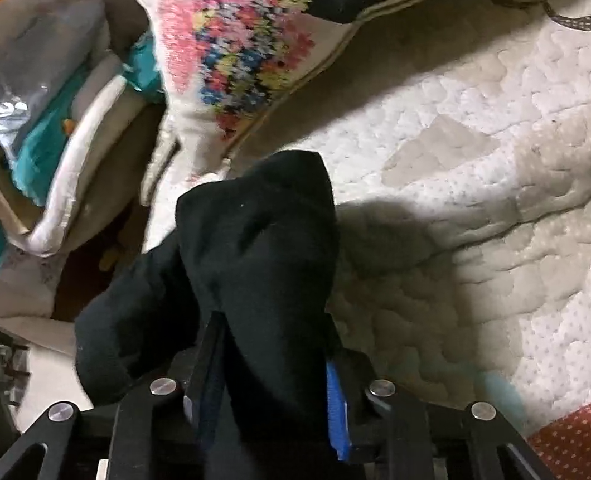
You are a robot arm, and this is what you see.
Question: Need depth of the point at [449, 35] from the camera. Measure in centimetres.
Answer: roughly 20.8 cm

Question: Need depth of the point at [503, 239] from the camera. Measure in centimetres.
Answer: roughly 14.9 cm

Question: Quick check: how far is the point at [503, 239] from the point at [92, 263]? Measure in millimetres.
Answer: roughly 1278 mm

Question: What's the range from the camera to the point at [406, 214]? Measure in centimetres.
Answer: roughly 15.9 cm

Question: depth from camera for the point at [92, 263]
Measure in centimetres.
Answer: roughly 110.2 cm

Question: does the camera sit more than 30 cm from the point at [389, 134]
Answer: no

